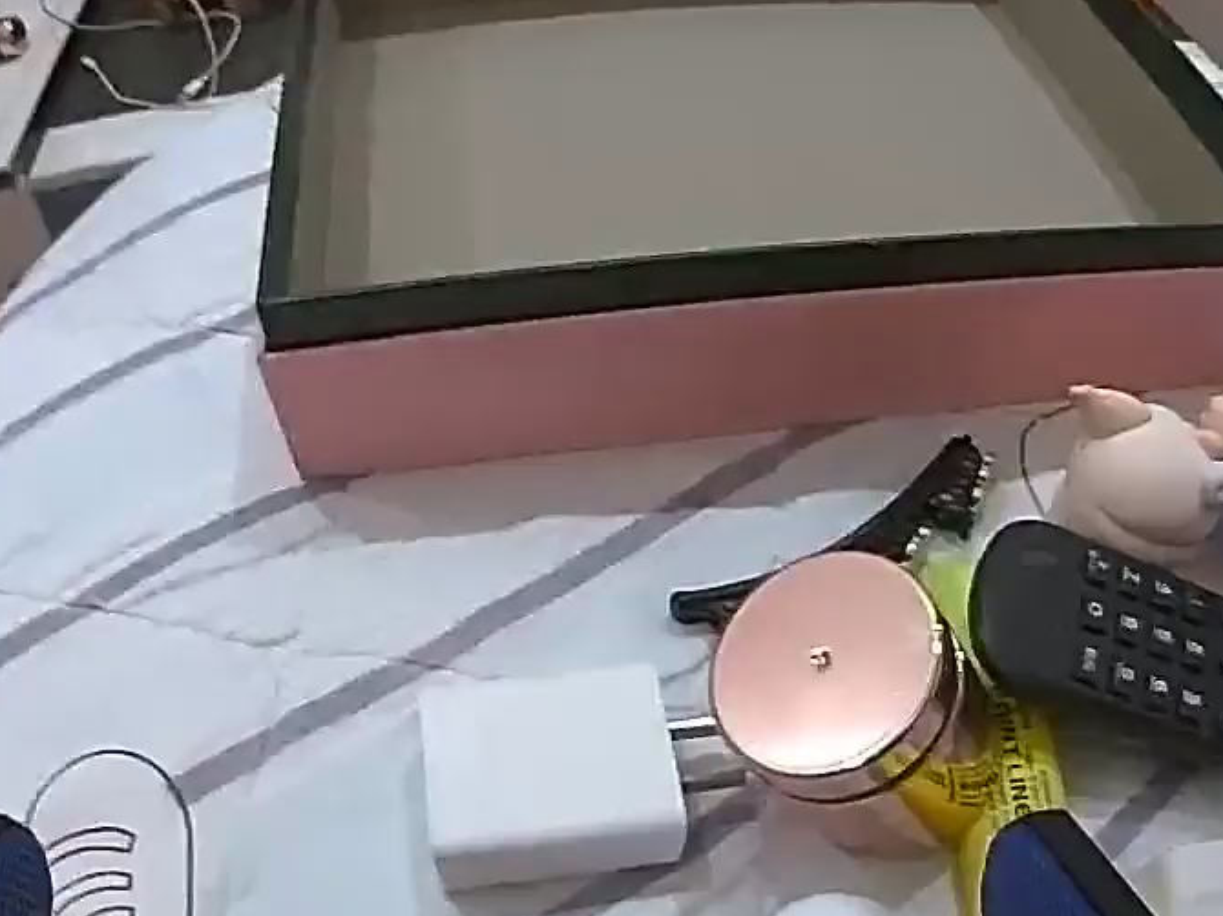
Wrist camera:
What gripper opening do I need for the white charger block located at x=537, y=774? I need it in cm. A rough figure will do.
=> 5
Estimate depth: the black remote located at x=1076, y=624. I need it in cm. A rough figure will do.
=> 22
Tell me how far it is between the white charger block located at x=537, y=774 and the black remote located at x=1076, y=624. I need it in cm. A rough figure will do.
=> 12
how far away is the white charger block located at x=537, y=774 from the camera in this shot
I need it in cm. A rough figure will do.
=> 21
